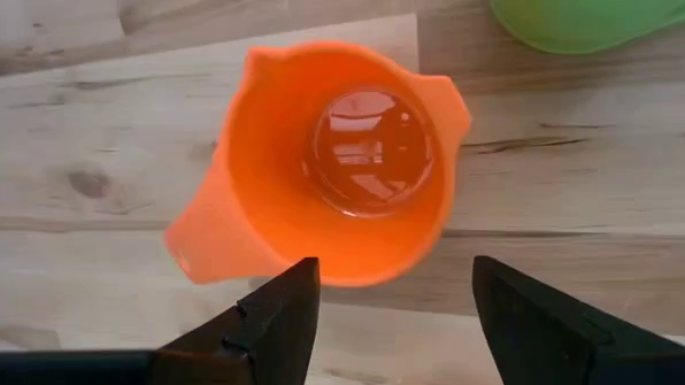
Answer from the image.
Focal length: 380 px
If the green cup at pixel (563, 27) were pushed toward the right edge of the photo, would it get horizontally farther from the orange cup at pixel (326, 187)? yes
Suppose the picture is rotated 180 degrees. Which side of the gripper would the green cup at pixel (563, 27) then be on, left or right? left
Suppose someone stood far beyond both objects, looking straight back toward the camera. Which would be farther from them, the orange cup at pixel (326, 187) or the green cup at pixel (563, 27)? the green cup
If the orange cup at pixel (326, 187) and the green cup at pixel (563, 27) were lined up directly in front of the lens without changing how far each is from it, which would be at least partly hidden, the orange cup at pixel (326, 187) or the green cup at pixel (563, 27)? the orange cup
